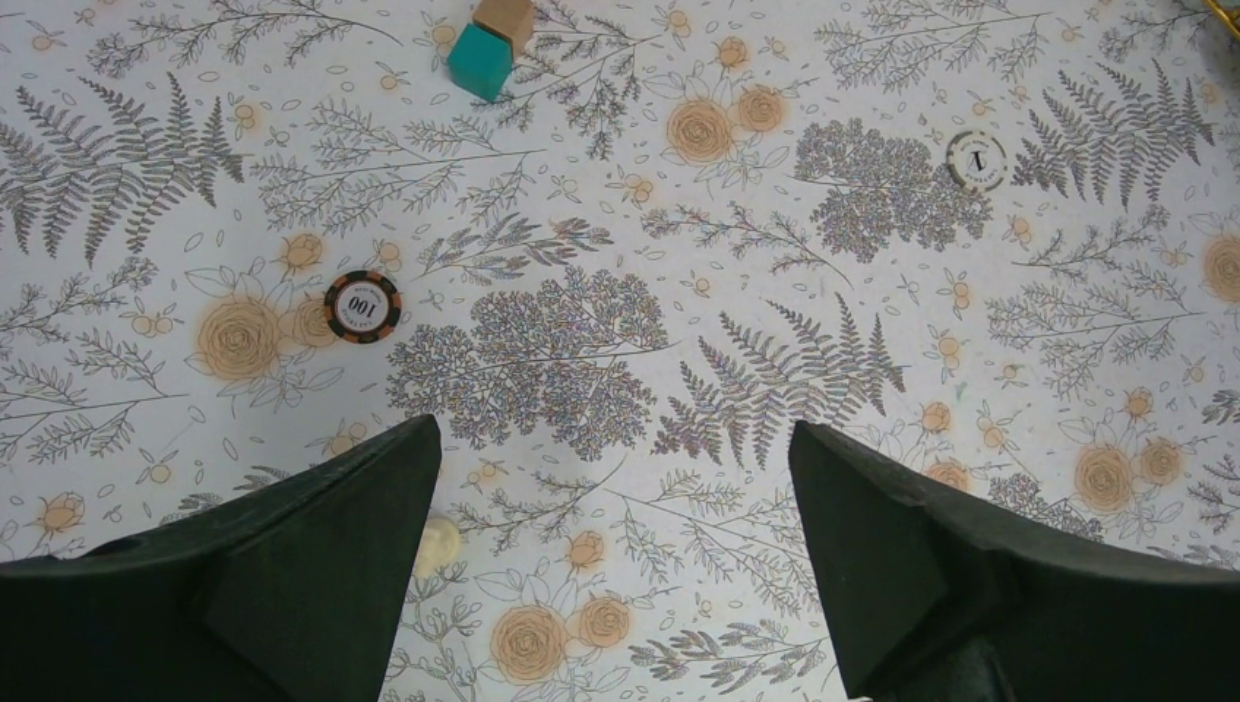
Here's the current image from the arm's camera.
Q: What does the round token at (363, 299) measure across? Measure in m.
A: Approximately 0.039 m.
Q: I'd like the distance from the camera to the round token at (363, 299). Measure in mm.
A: Approximately 334 mm.
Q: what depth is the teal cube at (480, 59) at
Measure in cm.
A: Approximately 33.3 cm.
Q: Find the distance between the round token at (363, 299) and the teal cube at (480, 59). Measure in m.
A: Approximately 0.142 m.
